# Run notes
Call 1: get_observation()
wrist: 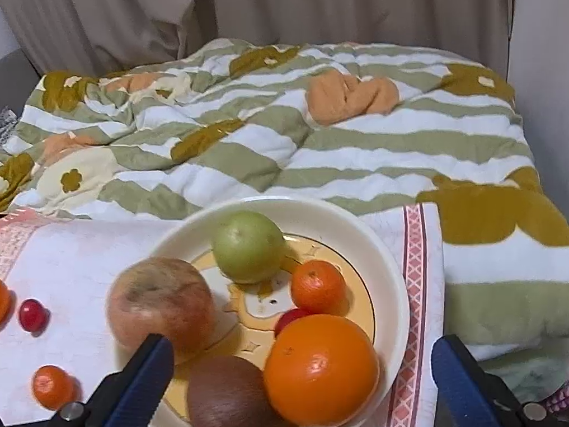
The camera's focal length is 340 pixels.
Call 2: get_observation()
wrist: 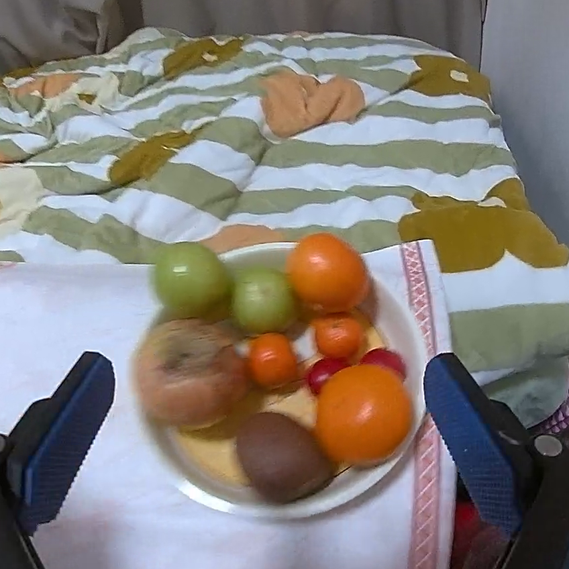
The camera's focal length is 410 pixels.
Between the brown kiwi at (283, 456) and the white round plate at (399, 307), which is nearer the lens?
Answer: Pretty sure it's the brown kiwi.
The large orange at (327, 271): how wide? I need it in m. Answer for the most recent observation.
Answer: Something like 0.048m.
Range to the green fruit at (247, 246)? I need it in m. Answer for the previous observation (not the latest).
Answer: The depth is 0.225m.
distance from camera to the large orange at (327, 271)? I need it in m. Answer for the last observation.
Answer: Somewhere near 0.261m.
